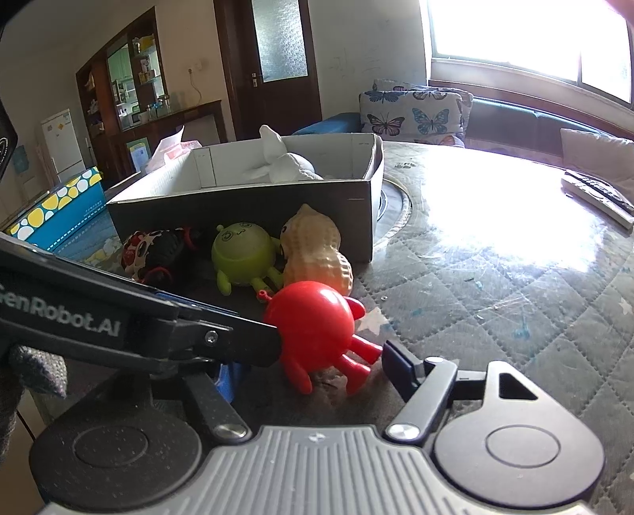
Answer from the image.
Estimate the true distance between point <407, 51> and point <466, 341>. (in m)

Close to 2.04m.

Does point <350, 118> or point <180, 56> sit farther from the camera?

Point <180, 56> lies farther out.

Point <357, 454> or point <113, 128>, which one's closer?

Point <357, 454> is closer to the camera.

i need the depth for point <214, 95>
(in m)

2.22m.

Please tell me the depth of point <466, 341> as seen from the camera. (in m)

0.17m, roughly.

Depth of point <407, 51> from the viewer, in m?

Roughly 1.46m from the viewpoint.

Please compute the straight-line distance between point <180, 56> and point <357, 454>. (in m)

Roughly 3.22m in a straight line.

